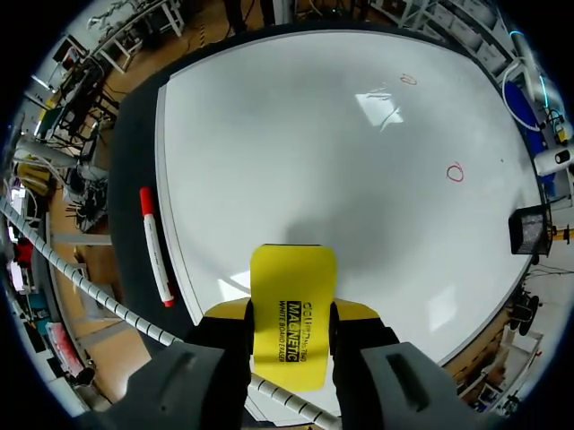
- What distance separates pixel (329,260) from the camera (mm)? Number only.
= 98
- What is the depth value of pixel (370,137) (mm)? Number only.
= 182
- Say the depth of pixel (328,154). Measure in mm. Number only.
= 181
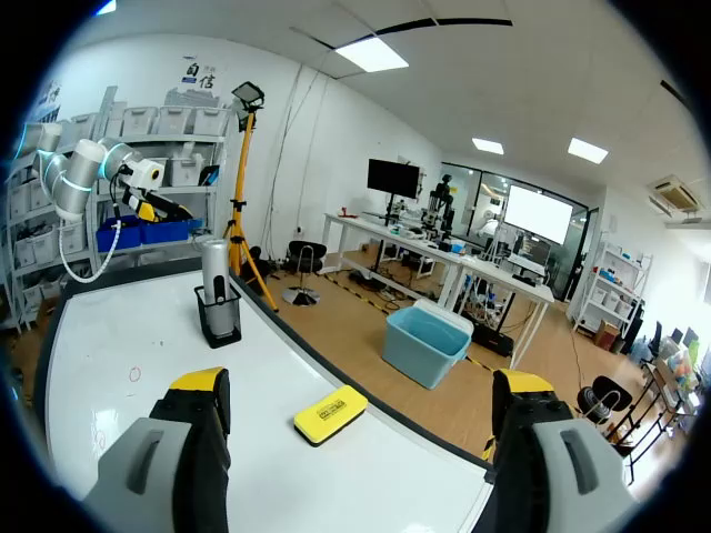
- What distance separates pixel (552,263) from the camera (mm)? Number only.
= 4168
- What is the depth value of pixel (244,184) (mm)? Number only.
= 2198
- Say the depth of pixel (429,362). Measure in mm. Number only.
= 1318
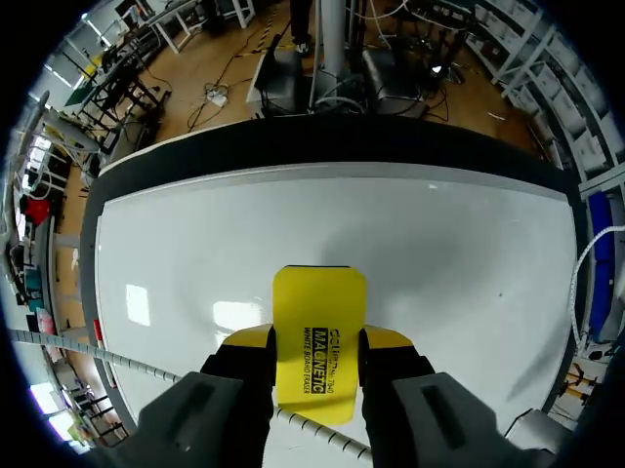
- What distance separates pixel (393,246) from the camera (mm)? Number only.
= 169
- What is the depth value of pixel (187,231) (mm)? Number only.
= 183
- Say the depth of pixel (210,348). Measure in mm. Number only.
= 165
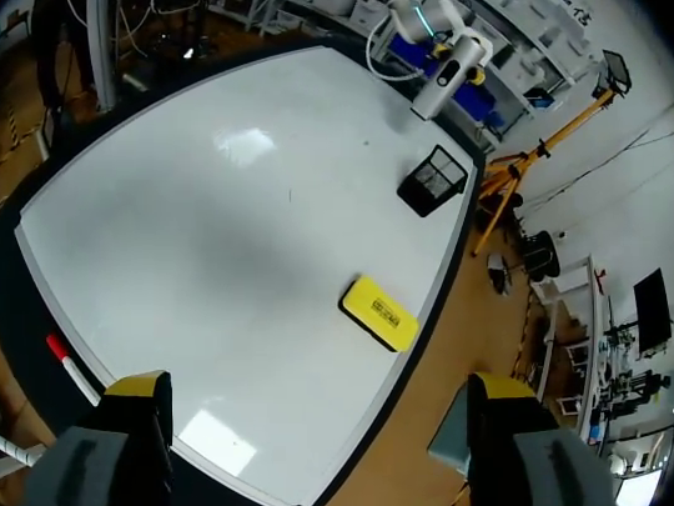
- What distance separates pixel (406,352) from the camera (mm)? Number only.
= 347
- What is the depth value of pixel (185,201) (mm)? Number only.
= 297
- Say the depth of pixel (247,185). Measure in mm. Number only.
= 344
